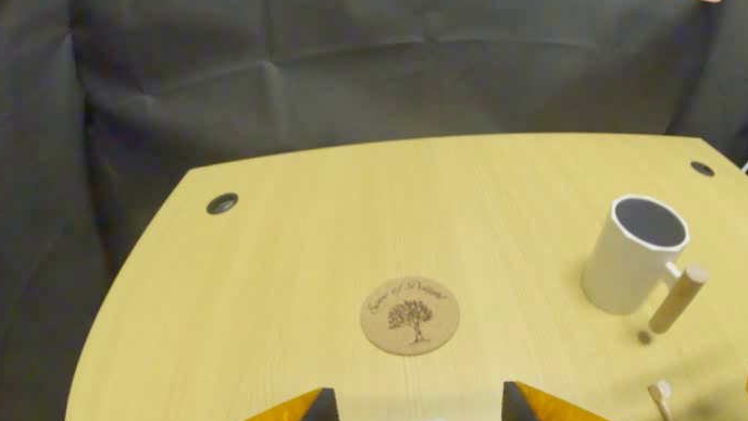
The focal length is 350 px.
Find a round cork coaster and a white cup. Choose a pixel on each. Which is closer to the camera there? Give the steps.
Round cork coaster: pixel (409, 317), depth ≈ 33.9 cm
White cup: pixel (626, 246), depth ≈ 27.4 cm
Comparison: 27.4 < 33.9
Closer: white cup
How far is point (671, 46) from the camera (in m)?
0.564
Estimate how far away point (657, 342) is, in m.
0.282
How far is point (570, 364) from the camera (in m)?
0.276
